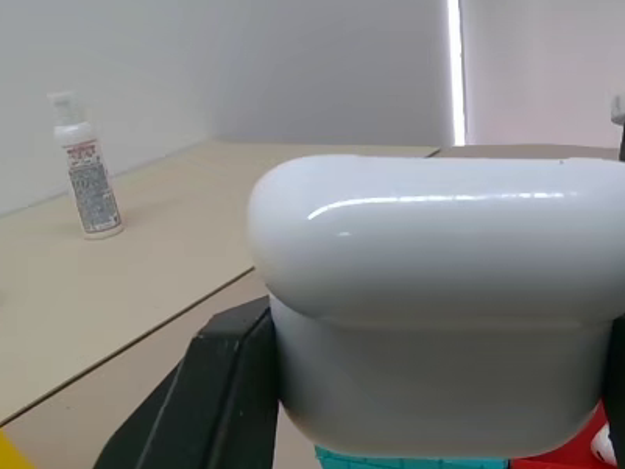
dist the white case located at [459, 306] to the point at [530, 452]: 3.3 cm.
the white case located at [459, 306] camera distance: 7.5 cm.
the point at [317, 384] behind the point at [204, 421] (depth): 2.2 cm.
